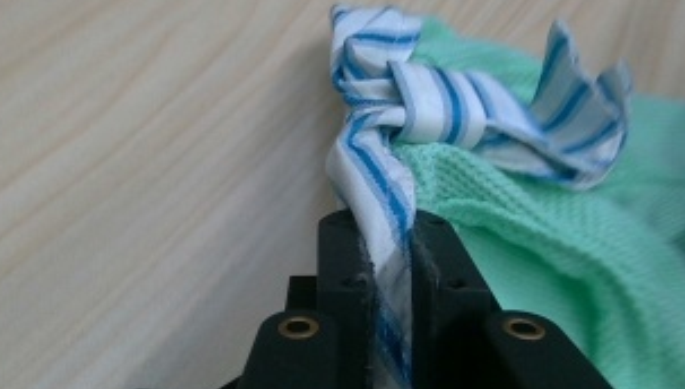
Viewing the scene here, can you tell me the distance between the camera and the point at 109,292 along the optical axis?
0.440 ft

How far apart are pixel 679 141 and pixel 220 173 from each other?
0.171 m

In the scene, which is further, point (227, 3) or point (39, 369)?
point (227, 3)

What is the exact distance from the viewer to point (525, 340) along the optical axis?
68 mm

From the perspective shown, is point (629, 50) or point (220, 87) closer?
point (220, 87)

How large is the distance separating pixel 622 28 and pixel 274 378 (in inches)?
9.35

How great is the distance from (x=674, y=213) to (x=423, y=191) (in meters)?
0.096

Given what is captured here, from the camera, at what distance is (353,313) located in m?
0.077

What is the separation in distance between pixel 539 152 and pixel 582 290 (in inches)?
1.60

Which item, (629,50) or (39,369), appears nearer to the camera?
(39,369)

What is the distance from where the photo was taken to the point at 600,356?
0.121m

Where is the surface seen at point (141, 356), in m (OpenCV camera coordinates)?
(-0.053, 0.043, 0.127)

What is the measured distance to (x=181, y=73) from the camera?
0.178 meters

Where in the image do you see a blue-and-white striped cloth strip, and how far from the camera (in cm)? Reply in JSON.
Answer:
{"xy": [446, 102], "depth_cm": 13.4}

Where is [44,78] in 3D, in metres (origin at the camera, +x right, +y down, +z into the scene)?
(-0.103, -0.040, 0.169)

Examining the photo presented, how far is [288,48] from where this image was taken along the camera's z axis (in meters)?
0.192

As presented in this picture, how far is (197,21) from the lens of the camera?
193 millimetres

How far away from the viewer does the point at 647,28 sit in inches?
9.07
